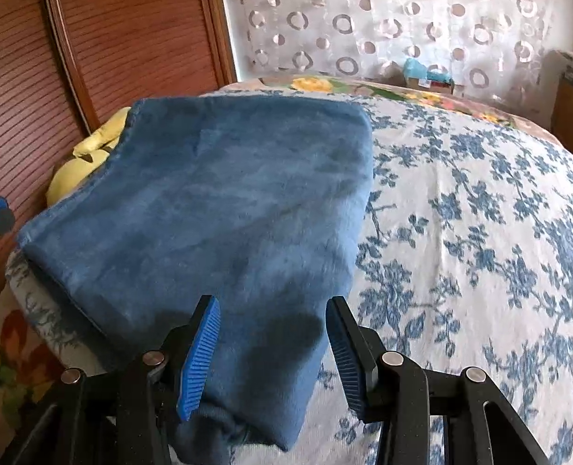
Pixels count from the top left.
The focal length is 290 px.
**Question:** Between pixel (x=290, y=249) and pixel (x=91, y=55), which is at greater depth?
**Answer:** pixel (x=91, y=55)

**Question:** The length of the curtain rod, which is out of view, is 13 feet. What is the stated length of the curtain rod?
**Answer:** The stated length of the curtain rod is 13 feet.

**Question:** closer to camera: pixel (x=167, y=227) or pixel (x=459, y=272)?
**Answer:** pixel (x=459, y=272)

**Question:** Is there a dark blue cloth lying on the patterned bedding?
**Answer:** Yes, a dark blue cloth is lying on the patterned bedding.

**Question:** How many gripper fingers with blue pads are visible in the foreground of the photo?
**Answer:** Two fingers

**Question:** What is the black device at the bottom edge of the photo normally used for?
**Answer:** It is normally used for grasping and holding objects.

